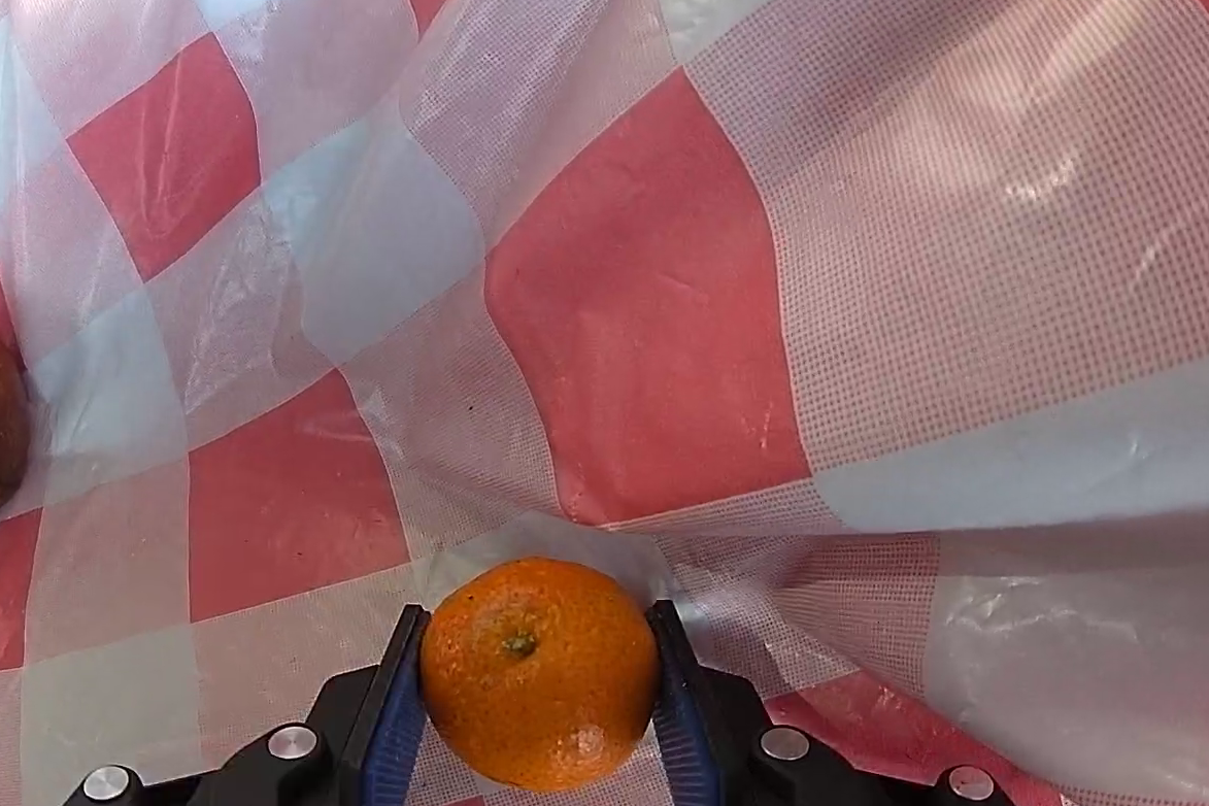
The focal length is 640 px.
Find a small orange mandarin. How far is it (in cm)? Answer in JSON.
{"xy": [539, 672], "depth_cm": 9.3}
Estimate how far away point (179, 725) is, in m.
0.12
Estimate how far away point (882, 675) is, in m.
0.08
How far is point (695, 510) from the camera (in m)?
0.08
